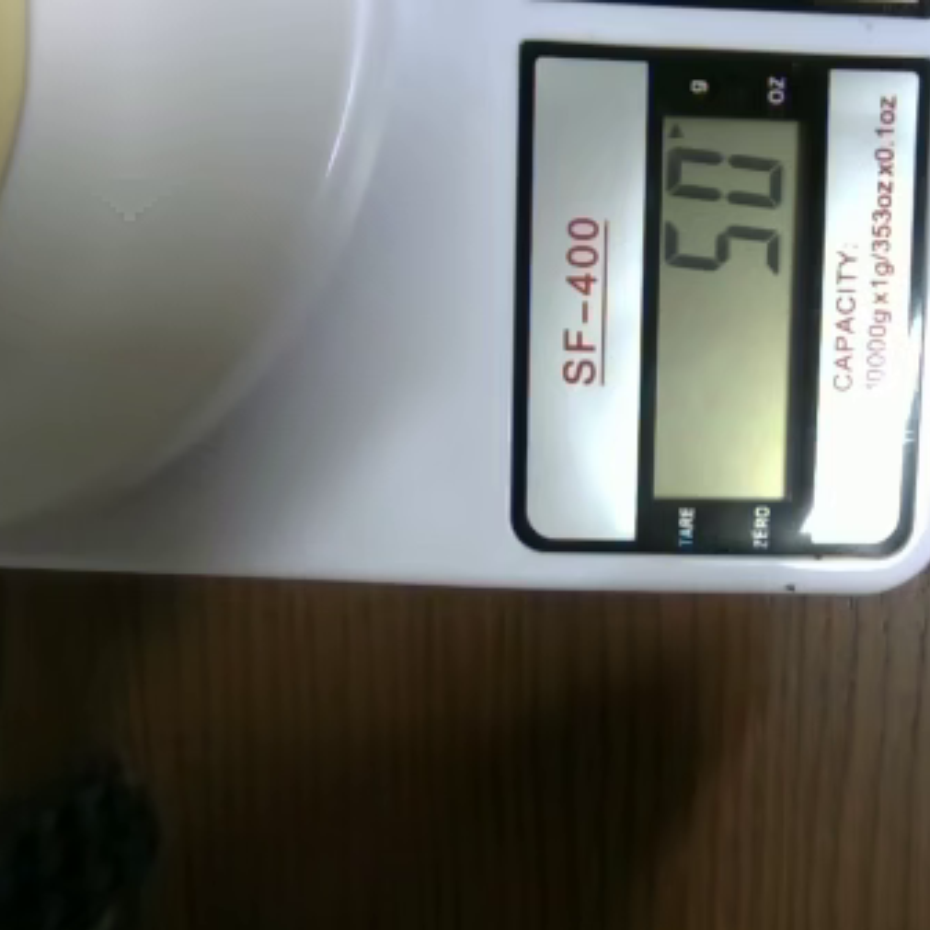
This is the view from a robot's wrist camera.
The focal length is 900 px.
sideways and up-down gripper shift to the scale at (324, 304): left 3.3 centimetres, up 4.2 centimetres
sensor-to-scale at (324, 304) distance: 12.1 centimetres
